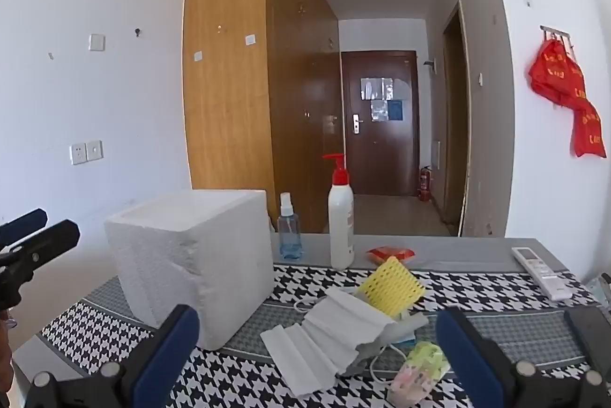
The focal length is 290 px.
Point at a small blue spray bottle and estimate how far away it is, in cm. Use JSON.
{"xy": [288, 226], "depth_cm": 53.8}
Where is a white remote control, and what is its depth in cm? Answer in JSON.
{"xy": [551, 283], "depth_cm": 35.3}
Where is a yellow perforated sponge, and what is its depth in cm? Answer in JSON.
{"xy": [390, 289], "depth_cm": 35.0}
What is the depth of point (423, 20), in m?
3.022
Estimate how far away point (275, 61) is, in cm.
147.0
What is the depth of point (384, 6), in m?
2.742
